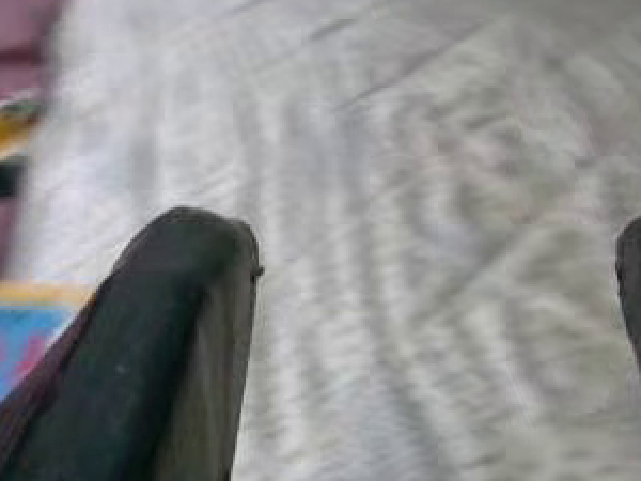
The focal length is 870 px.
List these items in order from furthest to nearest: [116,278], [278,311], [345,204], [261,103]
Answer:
[261,103] > [345,204] > [278,311] > [116,278]

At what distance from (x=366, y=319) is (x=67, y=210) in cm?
21.1

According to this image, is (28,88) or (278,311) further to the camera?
(28,88)

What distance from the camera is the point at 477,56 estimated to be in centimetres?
79.0

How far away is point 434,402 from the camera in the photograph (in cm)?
46.4

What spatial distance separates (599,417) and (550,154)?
0.261m

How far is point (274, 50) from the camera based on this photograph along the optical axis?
77.2cm

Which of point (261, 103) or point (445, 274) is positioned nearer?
point (445, 274)

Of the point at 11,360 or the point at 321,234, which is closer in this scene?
the point at 11,360

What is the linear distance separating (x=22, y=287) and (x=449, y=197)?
0.289 m

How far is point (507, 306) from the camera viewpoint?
0.526m

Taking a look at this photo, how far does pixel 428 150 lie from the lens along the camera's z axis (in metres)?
0.658

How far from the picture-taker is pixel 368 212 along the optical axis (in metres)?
0.591

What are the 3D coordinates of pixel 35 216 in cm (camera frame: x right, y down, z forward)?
(-18.1, -1.6, 56.5)

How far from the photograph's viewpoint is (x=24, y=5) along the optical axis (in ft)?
2.488

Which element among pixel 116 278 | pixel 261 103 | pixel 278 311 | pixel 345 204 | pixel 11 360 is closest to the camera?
pixel 116 278

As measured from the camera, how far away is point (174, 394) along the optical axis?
0.222 ft

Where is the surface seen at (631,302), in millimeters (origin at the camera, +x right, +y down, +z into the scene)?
(37, 7, 101)

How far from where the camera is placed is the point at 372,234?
0.572m

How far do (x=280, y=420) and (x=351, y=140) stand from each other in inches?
10.76

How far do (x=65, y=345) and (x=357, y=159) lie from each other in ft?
1.894

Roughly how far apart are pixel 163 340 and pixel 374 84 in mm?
681

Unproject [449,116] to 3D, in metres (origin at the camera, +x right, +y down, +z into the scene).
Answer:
(0.106, -0.101, 0.701)
